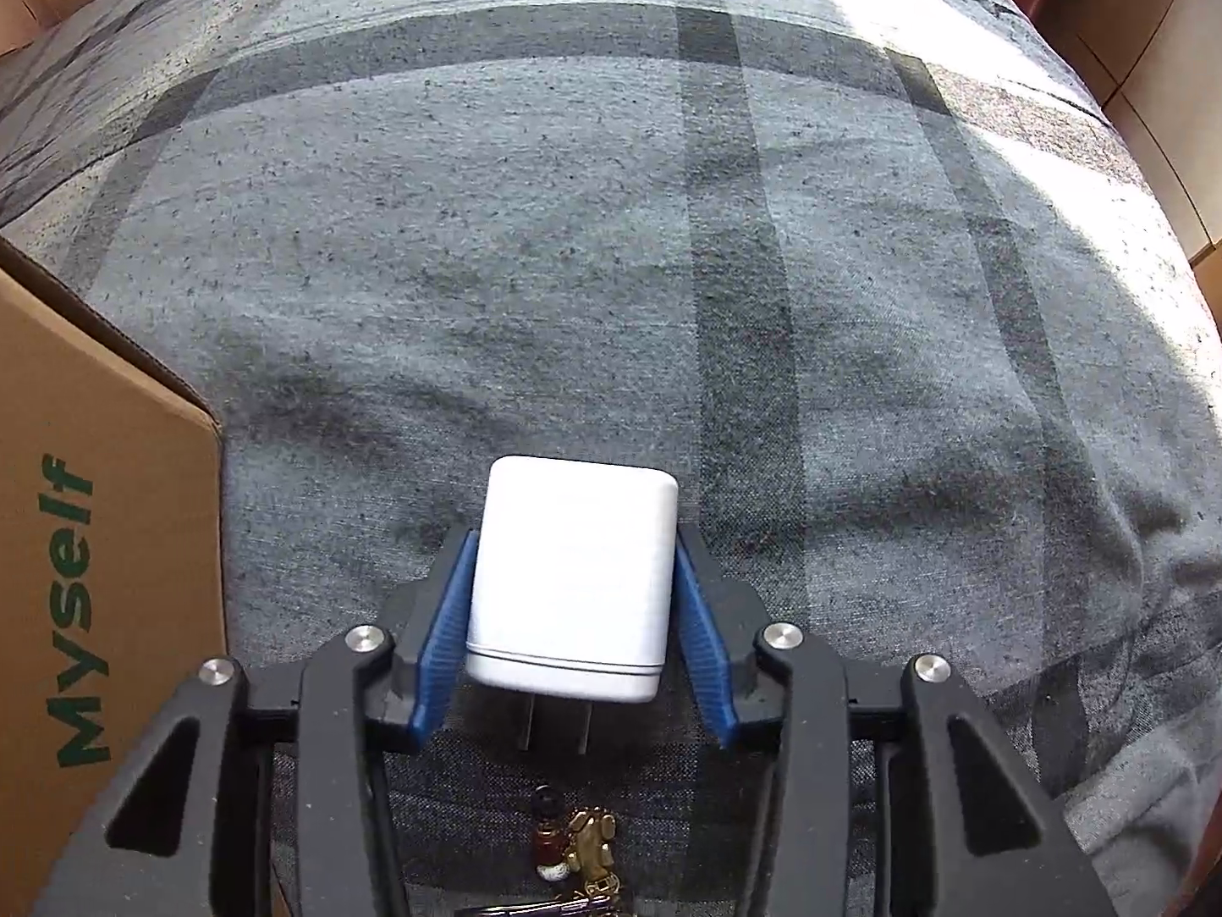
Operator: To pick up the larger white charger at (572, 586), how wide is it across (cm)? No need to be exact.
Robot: ~4 cm
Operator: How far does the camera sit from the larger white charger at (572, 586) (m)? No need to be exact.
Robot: ~0.10 m
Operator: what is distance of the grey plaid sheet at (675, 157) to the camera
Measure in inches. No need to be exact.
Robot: ~6 in
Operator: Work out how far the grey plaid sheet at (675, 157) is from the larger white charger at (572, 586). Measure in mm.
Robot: ~142 mm
